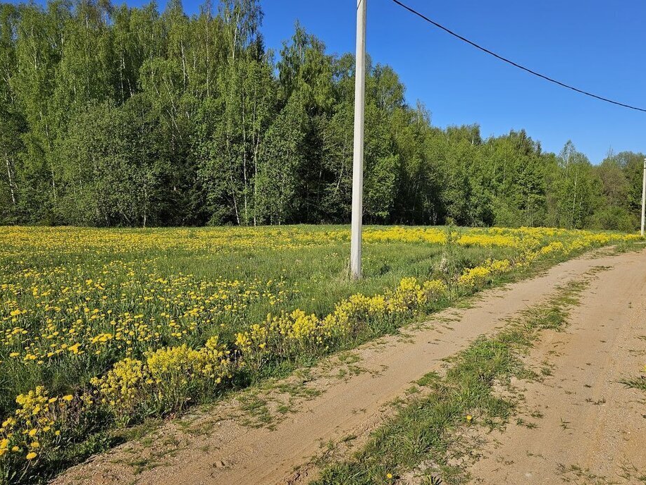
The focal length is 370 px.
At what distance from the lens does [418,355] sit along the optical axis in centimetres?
555

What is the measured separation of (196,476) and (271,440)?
0.73m

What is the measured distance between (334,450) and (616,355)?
491 centimetres

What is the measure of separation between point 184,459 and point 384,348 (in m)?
3.41

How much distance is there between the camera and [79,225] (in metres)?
32.5

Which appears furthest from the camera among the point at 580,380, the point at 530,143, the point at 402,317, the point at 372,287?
the point at 530,143

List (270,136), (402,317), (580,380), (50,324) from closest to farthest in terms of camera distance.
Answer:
(580,380) → (50,324) → (402,317) → (270,136)

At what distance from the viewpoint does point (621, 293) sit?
9674 millimetres

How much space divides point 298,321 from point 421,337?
2.25m

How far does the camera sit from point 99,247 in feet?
51.0

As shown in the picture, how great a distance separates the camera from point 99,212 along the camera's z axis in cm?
3255

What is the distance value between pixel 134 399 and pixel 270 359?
5.90 feet

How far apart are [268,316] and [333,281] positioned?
398 centimetres

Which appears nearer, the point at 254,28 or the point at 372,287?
the point at 372,287

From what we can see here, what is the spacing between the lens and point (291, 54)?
40.8m

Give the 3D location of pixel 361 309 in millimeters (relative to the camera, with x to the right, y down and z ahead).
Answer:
(765, 1300, 7198)

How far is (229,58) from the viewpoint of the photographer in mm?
36408

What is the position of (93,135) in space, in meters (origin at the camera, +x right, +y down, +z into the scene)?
(-19.30, -8.99, 31.97)

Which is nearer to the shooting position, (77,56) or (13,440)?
(13,440)

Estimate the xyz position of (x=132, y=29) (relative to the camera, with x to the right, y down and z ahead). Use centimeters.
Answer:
(-2147, -2404, 4264)

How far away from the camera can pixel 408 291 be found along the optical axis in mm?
8159

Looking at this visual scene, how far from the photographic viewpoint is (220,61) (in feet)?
132

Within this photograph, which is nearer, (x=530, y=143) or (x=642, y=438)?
(x=642, y=438)
